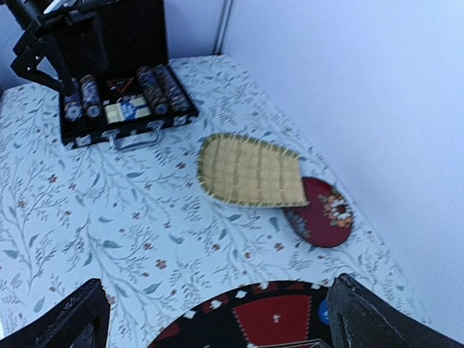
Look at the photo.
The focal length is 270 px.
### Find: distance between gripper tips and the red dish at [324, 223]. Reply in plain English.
From the end effector fingertips to the red dish at [324, 223] it is 0.440 meters.

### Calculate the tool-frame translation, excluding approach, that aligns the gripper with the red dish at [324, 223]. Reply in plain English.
The sideways and vertical offset from the gripper's axis to the red dish at [324, 223] is 0.211 meters right and 0.226 meters down.

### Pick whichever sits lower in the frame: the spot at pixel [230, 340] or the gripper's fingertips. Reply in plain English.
In the frame, the spot at pixel [230, 340] appears lower than the gripper's fingertips.

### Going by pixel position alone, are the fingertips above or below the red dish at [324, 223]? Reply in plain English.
The fingertips appear below the red dish at [324, 223] in the image.

